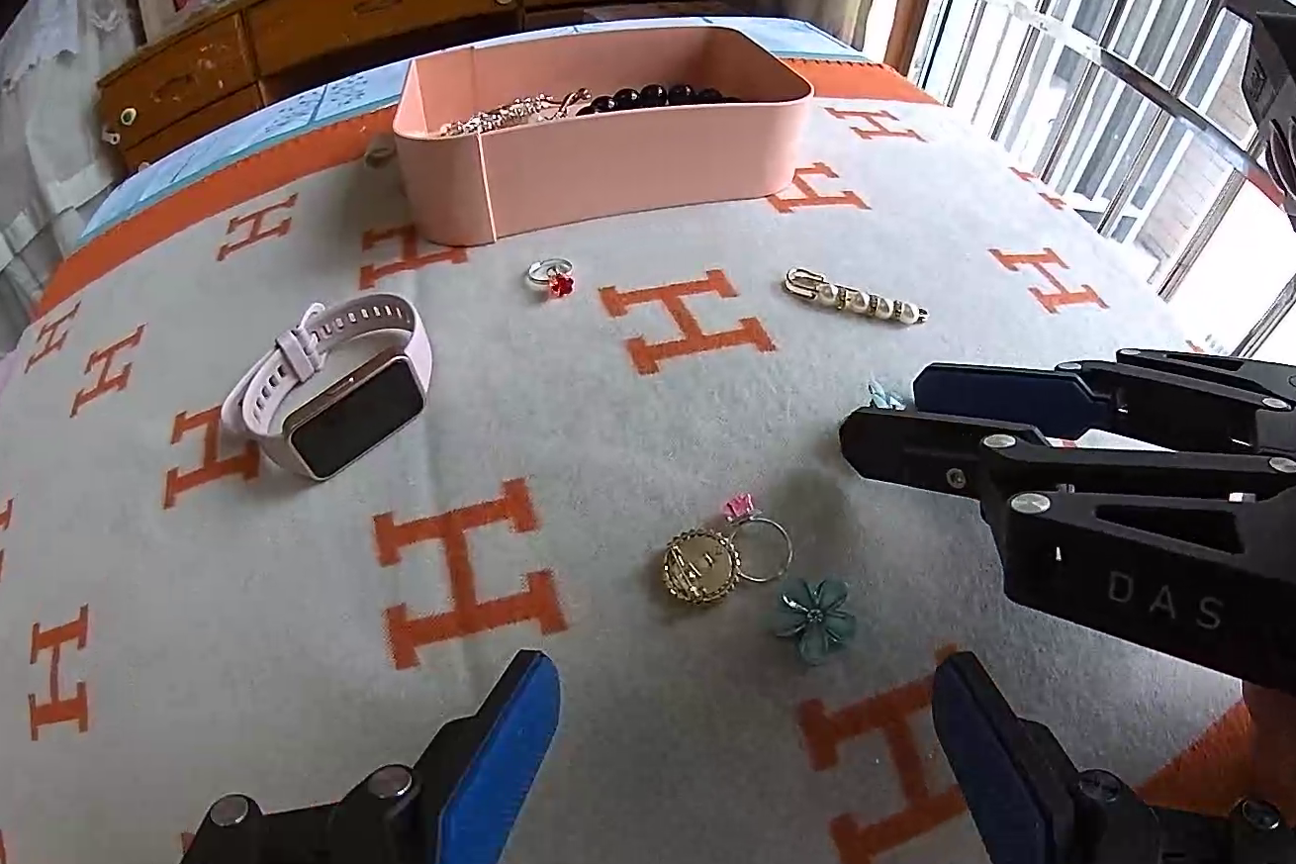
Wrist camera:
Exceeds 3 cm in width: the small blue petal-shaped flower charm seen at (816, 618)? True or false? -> false
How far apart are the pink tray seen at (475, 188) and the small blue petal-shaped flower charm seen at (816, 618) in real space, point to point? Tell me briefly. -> Close to 18.8 cm.
